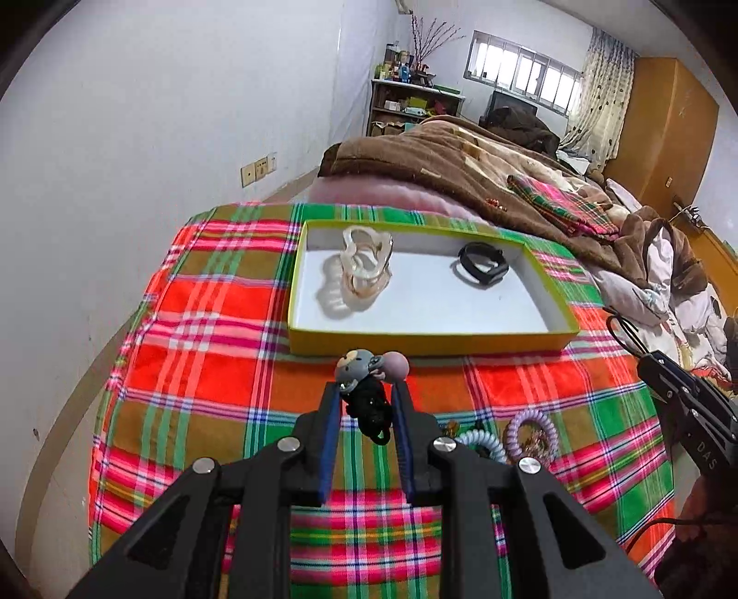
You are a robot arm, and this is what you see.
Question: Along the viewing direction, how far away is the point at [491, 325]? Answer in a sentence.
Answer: The distance from the camera to the point at [491, 325] is 26.0 cm.

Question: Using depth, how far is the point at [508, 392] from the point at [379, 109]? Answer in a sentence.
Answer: The 3D distance between the point at [508, 392] and the point at [379, 109] comes to 239.1 cm.

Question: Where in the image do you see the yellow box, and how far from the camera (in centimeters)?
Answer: [429, 343], 21.1 cm

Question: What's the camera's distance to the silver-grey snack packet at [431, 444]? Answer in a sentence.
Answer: I can't spot any silver-grey snack packet.

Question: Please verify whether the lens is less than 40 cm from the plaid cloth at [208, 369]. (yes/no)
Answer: yes

